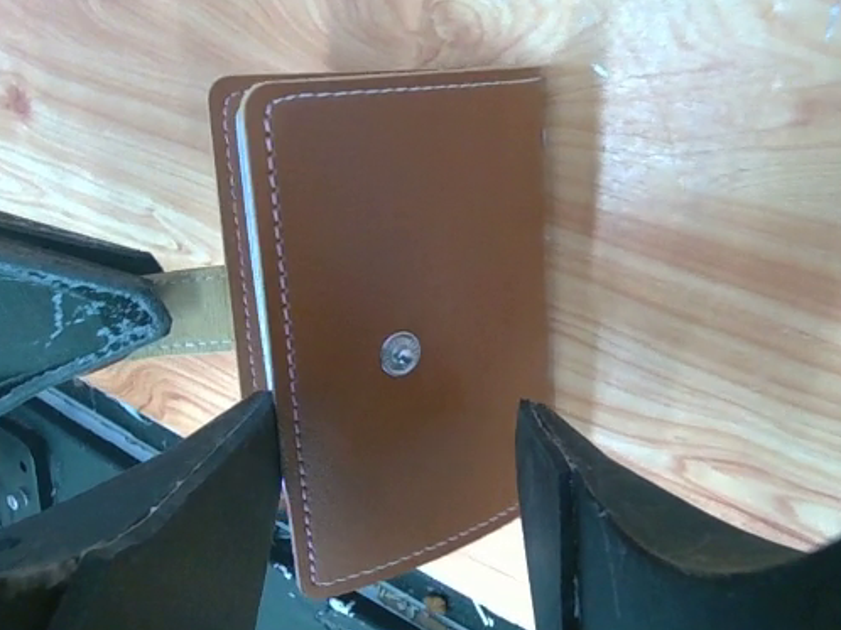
Prompt: The metal snap stud located at [401, 345] needs to end up where the small brown case located at [377, 166] is; how far left/right, up/down and forward/back should it go by the camera's axes?
Response: left by 0.2 inches / up by 1.4 inches / back by 0.4 inches

Prompt: For grasp planning: is the width of the small brown case located at [377, 166] more than 7 inches? Yes or no?
Response: no

